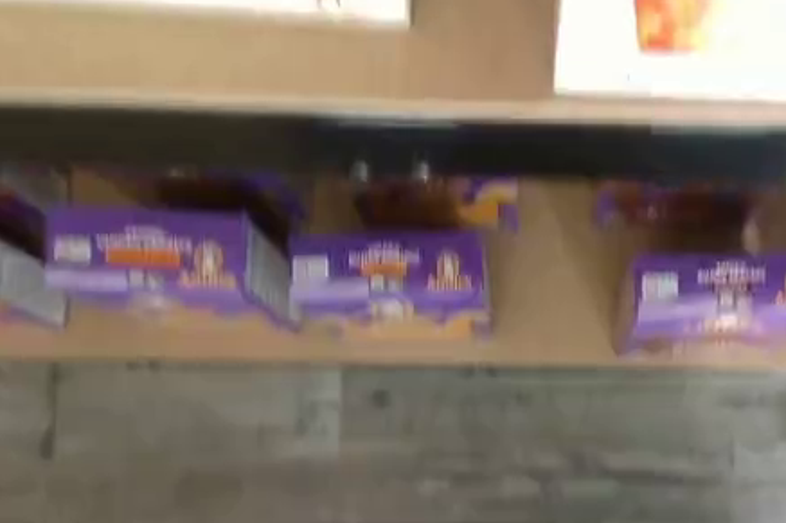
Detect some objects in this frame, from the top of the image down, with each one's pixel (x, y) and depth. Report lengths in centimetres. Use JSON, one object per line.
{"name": "purple box", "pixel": [486, 203], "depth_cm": 89.5}
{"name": "purple box", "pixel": [617, 203], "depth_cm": 91.3}
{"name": "purple box", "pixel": [177, 265], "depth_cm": 76.5}
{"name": "purple box", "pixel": [423, 283], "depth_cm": 76.9}

